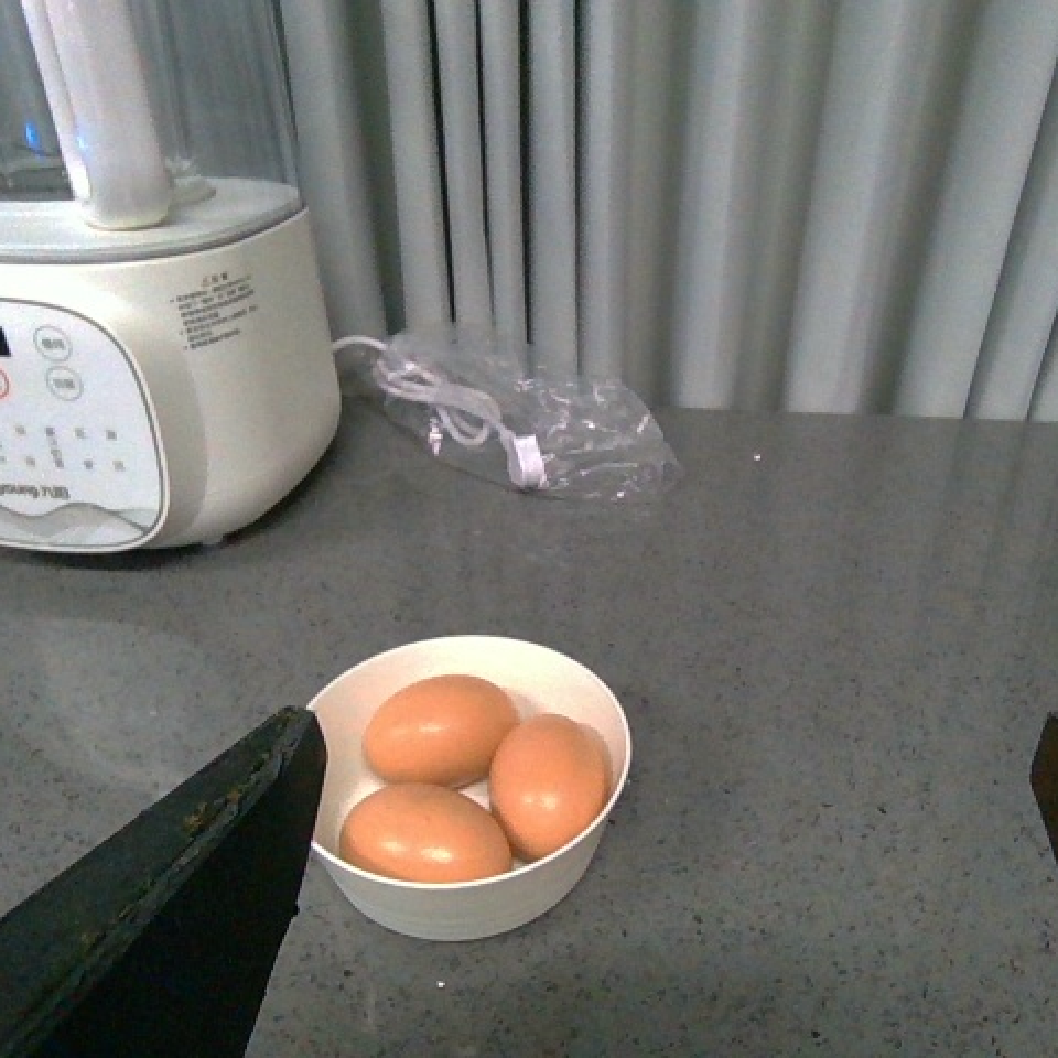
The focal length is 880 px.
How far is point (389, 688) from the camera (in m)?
0.343
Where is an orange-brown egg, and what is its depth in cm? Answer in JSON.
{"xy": [437, 732], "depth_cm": 32.0}
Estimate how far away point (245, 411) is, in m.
0.456
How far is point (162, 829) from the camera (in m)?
0.076
